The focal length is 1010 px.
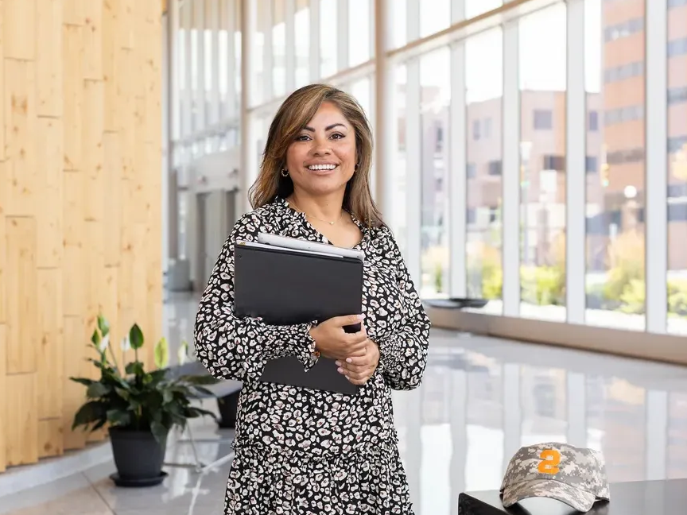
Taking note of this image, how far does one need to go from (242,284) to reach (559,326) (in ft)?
42.2

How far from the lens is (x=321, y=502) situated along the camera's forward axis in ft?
7.87

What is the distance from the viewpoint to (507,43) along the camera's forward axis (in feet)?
52.5

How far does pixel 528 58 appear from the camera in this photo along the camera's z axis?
15591mm

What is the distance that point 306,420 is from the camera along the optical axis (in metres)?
2.40

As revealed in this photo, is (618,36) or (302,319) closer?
(302,319)

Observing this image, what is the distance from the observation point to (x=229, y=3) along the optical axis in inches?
1115

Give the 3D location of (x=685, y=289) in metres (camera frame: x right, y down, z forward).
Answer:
(4.19, 0.40, 12.59)

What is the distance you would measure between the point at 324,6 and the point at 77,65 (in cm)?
1614

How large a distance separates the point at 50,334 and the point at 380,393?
13.5ft

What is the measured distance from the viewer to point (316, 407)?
2420 mm

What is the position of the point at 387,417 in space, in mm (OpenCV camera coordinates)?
(110, 401, 2541)

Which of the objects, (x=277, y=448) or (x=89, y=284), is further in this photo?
(x=89, y=284)

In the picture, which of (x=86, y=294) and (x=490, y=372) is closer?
(x=86, y=294)

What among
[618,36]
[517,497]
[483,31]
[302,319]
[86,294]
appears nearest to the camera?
[517,497]

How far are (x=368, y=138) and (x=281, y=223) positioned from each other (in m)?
0.33

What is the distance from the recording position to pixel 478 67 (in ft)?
55.3

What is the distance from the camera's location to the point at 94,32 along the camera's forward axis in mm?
6520

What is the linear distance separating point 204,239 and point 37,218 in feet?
81.1

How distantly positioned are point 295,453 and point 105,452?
4553mm

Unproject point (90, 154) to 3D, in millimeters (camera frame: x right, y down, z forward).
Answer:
(-1658, -674, 6593)

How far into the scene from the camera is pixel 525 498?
1883 mm

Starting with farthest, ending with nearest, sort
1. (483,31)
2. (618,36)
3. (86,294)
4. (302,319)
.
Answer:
(483,31) > (618,36) > (86,294) > (302,319)
